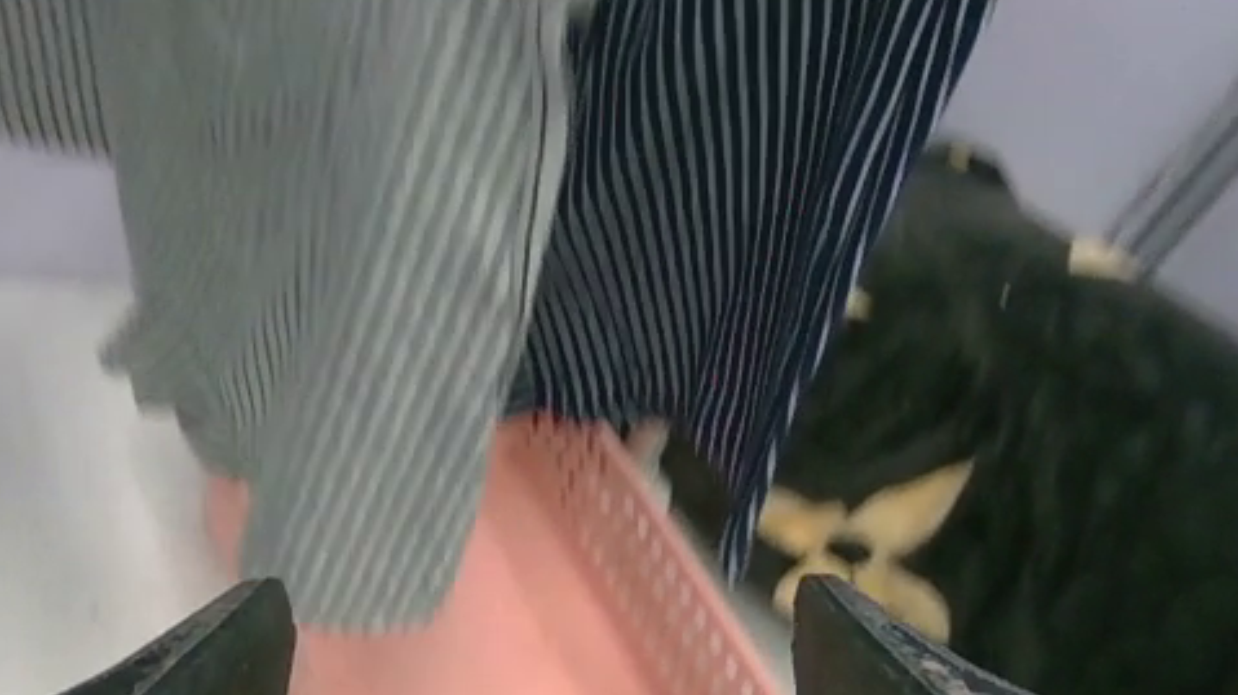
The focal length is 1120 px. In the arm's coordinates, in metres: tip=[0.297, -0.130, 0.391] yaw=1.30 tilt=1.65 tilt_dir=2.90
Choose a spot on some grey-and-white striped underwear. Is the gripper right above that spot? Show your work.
Grey-and-white striped underwear: pixel (267, 6)
Where the gripper would land: below the picture
Error right in the picture ≈ -0.072 m
Error up in the picture ≈ 0.224 m
Picture right, in the arm's axes = (cos(yaw), sin(yaw)) = (cos(1.30), sin(1.30)) = (0.267, 0.964)
Picture up, in the arm's axes = (-sin(yaw), cos(yaw)) = (-0.964, 0.267)
Move = error right × picture right + error up × picture up = -0.072 × (0.267, 0.964) + 0.224 × (-0.964, 0.267) = (-0.235, -0.010) m
Goal = tip + move = (0.297, -0.130) + (-0.235, -0.010) = (0.062, -0.140) m
Distance to move = √((-0.235)² + (-0.010)²) = 0.235 m
Lined up (within 0.02 m)? 0.235 ≥ 0.02, so no
